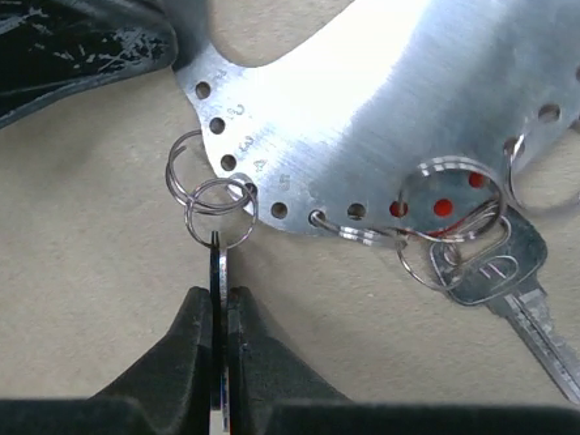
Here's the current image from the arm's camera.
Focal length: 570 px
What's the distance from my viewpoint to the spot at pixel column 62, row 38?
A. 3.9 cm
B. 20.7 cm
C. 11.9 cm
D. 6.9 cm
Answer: C
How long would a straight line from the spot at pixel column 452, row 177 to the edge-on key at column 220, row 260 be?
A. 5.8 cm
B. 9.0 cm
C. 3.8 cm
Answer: A
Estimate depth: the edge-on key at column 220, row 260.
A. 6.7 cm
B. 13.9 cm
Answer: B
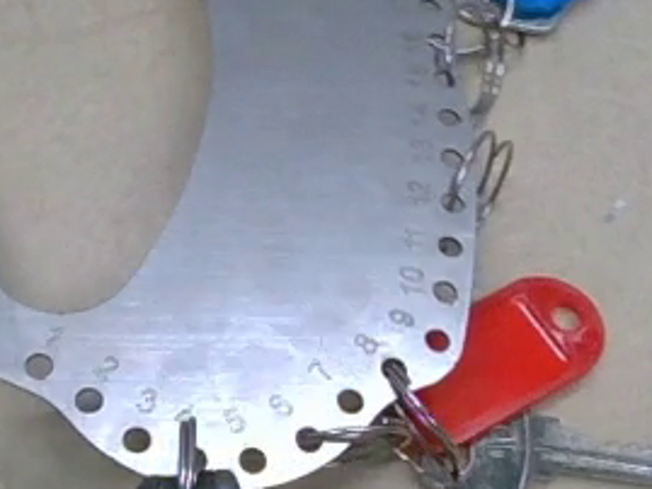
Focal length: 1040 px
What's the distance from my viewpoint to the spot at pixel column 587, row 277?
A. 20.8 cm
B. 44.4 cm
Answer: A
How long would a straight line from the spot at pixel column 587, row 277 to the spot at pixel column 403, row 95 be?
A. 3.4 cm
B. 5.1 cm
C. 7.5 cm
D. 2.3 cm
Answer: B
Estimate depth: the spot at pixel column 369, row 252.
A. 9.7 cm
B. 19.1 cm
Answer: B
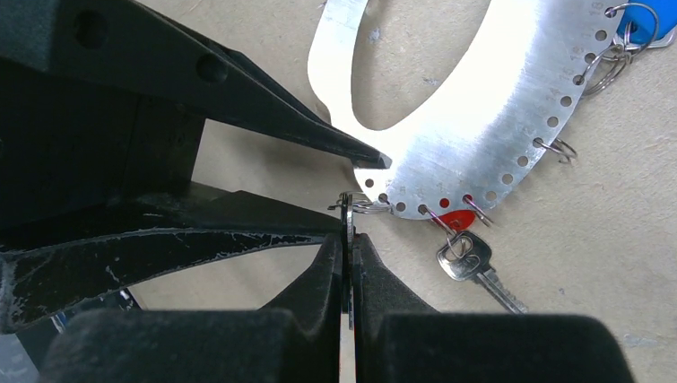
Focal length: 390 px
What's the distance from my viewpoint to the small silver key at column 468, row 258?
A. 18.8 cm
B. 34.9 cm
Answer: A
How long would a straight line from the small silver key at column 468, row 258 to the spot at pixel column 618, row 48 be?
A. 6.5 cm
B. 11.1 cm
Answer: B
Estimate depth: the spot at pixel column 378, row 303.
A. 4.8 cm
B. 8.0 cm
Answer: B
